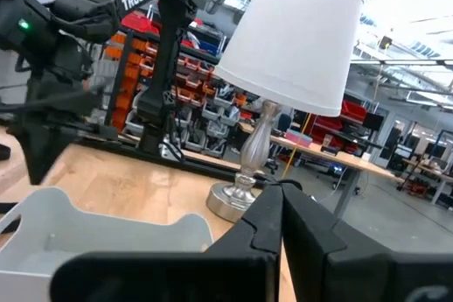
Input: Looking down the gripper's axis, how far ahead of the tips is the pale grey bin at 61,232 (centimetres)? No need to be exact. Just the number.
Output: 16
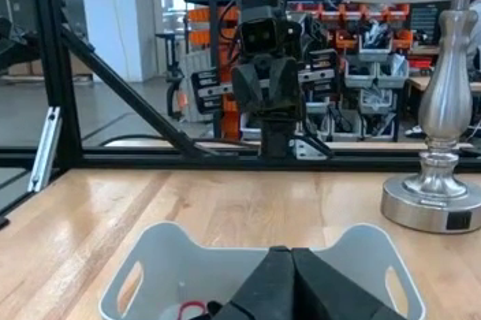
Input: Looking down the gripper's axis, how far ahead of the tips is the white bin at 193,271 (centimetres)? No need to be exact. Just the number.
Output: 22
